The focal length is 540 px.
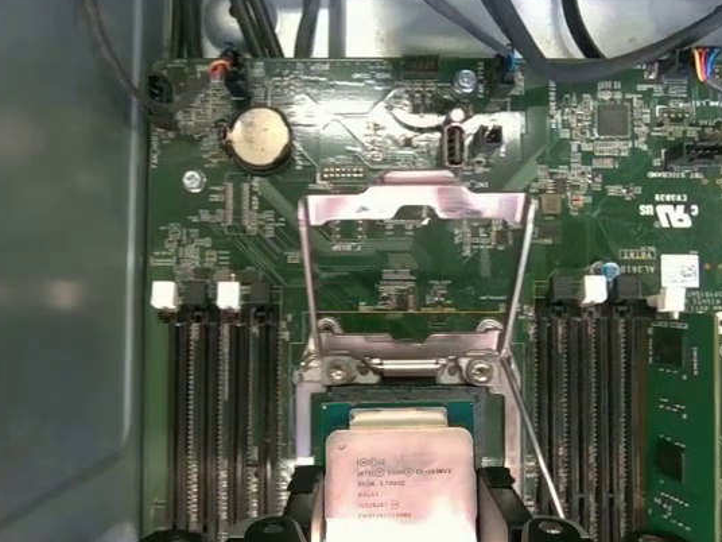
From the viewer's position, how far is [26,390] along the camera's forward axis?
126 mm

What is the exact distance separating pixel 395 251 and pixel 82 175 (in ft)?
0.322

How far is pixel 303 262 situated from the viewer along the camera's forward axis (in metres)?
0.183

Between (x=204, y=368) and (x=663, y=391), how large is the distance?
0.487ft

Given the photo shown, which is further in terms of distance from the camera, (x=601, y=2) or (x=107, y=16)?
(x=601, y=2)

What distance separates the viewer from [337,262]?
184 mm

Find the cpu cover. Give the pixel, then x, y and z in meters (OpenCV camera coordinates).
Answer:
[394,198], at (0.011, -0.024, 0.182)

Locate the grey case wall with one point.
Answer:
(37,286)

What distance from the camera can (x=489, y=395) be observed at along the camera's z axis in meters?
0.178

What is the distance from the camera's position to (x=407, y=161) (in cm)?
18.6

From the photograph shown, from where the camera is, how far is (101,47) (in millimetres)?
153

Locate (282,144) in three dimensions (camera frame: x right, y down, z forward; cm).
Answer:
(-2.6, -4.2, 18.1)

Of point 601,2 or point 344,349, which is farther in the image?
point 601,2

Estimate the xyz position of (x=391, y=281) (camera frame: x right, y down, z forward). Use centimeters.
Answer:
(1.0, 0.3, 18.4)

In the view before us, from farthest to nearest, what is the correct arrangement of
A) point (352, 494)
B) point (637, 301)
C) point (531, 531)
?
1. point (637, 301)
2. point (352, 494)
3. point (531, 531)

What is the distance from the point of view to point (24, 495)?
4.92 inches

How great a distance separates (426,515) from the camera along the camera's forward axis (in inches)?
5.92

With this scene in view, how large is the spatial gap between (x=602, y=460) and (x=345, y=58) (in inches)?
6.43

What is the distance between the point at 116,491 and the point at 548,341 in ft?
0.487
